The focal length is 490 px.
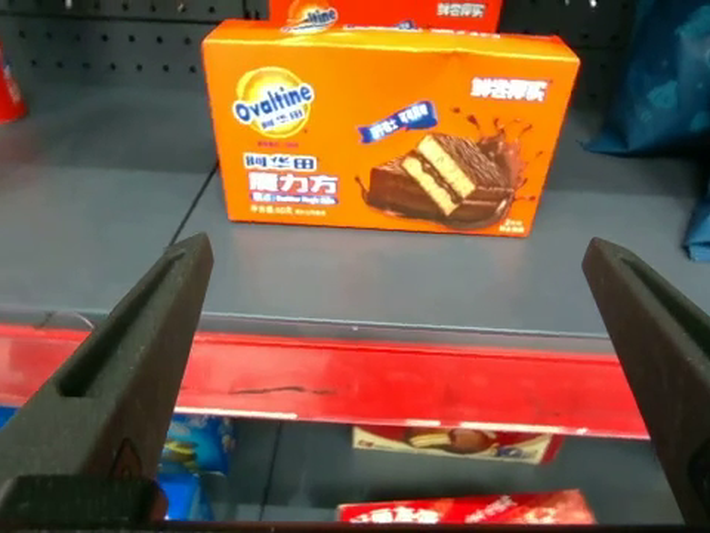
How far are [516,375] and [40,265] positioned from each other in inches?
9.39

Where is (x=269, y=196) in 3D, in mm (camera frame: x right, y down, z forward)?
(-44, -37, 258)

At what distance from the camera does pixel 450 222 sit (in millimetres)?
264

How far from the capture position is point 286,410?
22.7 cm

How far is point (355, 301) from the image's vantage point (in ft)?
0.749

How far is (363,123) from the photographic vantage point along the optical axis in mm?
231

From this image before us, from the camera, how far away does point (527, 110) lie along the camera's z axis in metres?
0.224

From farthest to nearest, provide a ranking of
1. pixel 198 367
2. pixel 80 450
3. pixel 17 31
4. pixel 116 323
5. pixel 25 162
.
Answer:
1. pixel 17 31
2. pixel 25 162
3. pixel 198 367
4. pixel 116 323
5. pixel 80 450

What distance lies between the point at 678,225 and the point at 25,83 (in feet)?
1.737

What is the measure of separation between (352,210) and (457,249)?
2.37 inches

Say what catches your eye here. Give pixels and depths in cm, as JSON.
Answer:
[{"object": "red strip", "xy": [414, 376], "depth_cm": 21.9}]

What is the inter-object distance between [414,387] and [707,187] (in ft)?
0.761

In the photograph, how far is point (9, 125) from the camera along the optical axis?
0.375 m

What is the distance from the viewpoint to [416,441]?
595 mm

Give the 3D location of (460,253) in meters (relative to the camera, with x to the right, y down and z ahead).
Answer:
(0.057, -0.007, 0.258)

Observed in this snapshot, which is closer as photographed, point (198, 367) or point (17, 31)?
point (198, 367)

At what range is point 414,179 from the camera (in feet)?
0.817

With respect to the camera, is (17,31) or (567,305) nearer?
(567,305)
